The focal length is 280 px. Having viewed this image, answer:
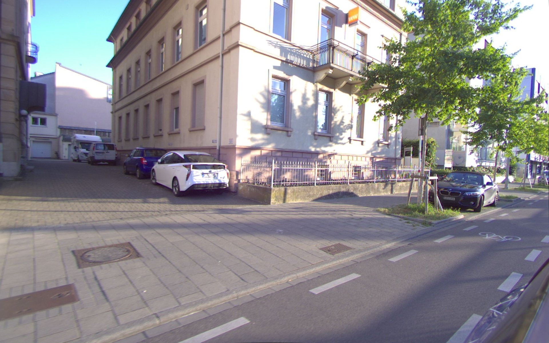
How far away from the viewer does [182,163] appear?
30.8 ft

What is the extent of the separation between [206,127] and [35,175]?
7.75m

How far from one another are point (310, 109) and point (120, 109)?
784 inches

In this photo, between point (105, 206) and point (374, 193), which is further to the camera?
point (374, 193)

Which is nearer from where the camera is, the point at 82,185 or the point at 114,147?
the point at 82,185

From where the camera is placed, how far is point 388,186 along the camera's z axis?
13.7 meters

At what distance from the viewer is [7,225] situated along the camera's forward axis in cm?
531

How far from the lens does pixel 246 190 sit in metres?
10.1

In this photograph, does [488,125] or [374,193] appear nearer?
[374,193]

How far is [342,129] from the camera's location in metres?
14.5

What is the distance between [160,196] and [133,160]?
5.97 m

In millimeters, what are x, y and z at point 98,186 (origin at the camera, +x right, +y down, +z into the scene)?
(-6274, 640, 10309)

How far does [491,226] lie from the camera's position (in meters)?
7.64

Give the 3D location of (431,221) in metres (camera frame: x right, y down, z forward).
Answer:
(4.32, 1.36, 7.61)

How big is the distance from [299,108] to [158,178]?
21.5 feet

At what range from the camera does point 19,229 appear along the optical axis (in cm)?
508

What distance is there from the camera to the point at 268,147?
37.3ft

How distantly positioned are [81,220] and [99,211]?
0.93 m

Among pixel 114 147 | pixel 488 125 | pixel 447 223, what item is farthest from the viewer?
pixel 114 147

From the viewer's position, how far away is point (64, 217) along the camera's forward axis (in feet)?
20.1

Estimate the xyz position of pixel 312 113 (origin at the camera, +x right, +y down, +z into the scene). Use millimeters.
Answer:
(1910, -2430, 13027)

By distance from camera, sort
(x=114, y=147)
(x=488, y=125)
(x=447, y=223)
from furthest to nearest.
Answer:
1. (x=114, y=147)
2. (x=488, y=125)
3. (x=447, y=223)

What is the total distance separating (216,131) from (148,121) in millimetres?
9252
